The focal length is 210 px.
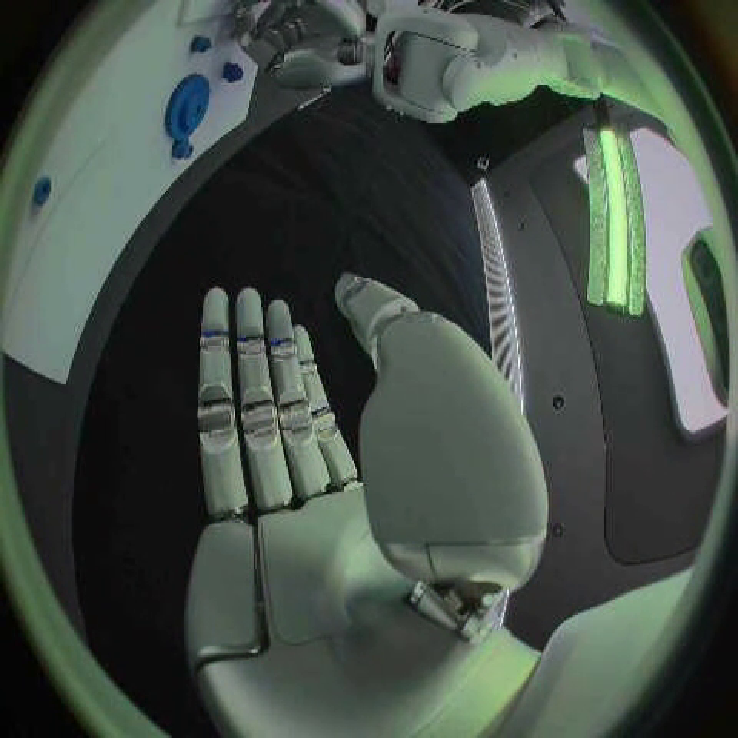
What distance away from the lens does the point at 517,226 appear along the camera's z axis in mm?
1543
